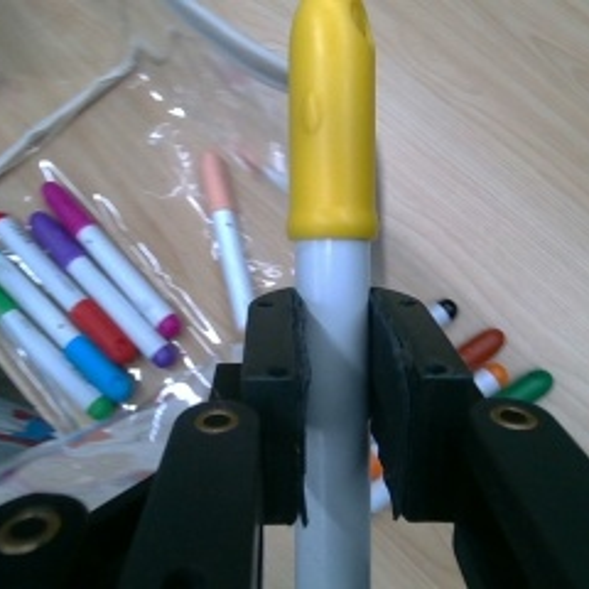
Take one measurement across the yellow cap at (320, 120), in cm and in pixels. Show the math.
True size ≈ 1.6 cm
Edges: (290, 120), (374, 120)
Size in the image = 374 − 290 = 84 px
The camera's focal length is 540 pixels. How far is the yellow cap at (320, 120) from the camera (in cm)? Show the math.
Distance = focal length × true size ÷ size in the image = 540 × 1.6 ÷ 84 = 10.3 cm
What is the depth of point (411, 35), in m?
0.380
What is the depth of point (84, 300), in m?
0.321
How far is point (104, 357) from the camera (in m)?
0.313
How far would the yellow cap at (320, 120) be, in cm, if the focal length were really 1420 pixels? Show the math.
Distance = focal length × true size ÷ size in the image = 1420 × 1.6 ÷ 84 = 27.0 cm
